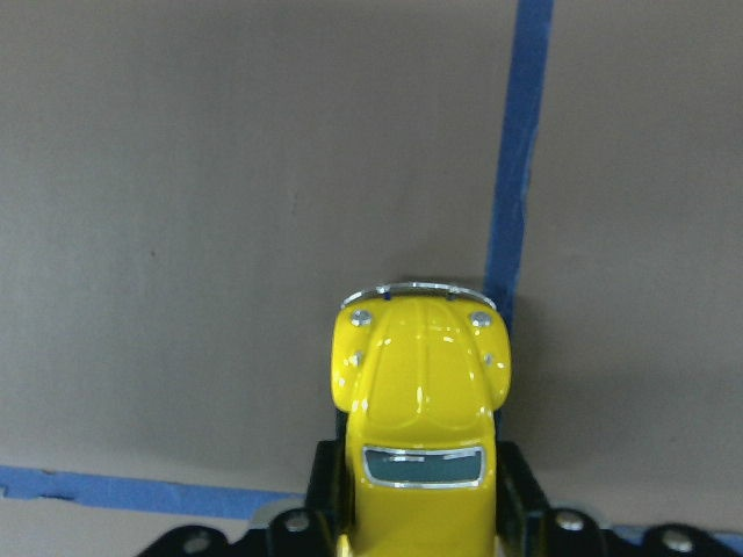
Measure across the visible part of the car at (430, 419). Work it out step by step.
Real size ≈ 3.7 cm
Opposite edges: (345, 419), (493, 419)
Size in the image = 493 - 345 = 148 px
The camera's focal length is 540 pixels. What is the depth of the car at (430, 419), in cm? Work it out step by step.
Distance = focal length * real size / size in the image = 540 * 3.7 / 148 = 13.5 cm
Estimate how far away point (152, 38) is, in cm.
15.2
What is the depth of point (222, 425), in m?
0.164
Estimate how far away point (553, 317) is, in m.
0.161
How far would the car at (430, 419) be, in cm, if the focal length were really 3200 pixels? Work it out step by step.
Distance = focal length * real size / size in the image = 3200 * 3.7 / 148 = 80.0 cm
